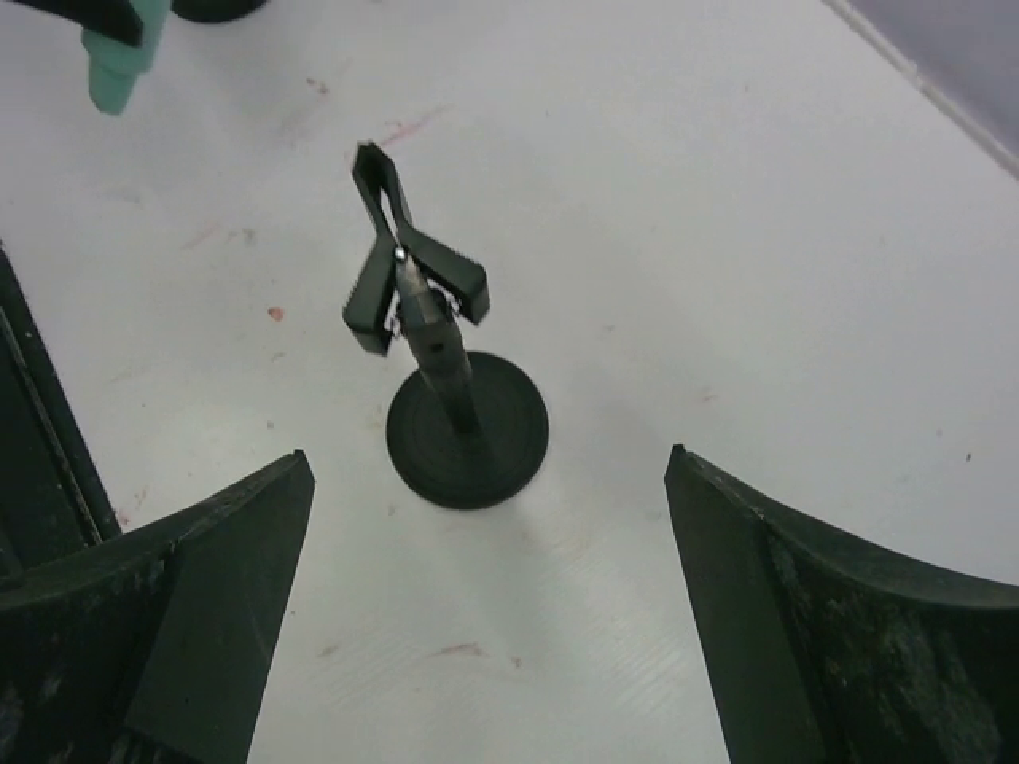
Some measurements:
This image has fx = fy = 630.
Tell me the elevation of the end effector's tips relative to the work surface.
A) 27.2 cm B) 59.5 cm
A) 27.2 cm
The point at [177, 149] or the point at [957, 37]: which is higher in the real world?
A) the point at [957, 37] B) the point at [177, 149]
A) the point at [957, 37]
